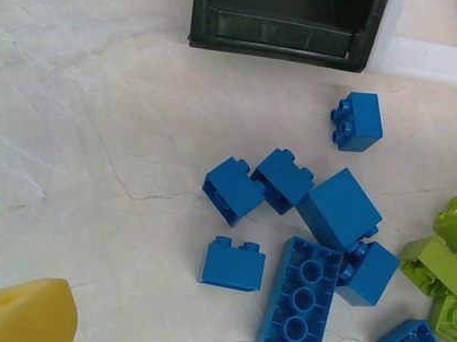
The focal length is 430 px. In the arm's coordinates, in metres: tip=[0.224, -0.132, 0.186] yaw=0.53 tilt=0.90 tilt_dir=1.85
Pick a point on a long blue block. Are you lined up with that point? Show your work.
Long blue block: at (301, 299)
Going straight down, the gripper lands at: (199, 316)
Gap right in the picture ≈ 0.053 m
Gap up in the picture ≈ 0.008 m
Picture right, in the arm's axes = (cos(yaw), sin(yaw)) = (cos(0.53), sin(0.53)) = (0.863, 0.506)
Picture up, in the arm's axes = (-sin(yaw), cos(yaw)) = (-0.506, 0.863)
Move = gap right × picture right + gap up × picture up = 0.053 × (0.863, 0.506) + 0.008 × (-0.506, 0.863) = (0.042, 0.034) m
Goal = tip + move = (0.224, -0.132) + (0.042, 0.034) = (0.266, -0.098) m
Distance to move = √(0.042² + 0.034²) = 0.054 m
Lined up (within 0.02 m)? 0.054 ≥ 0.02, so no
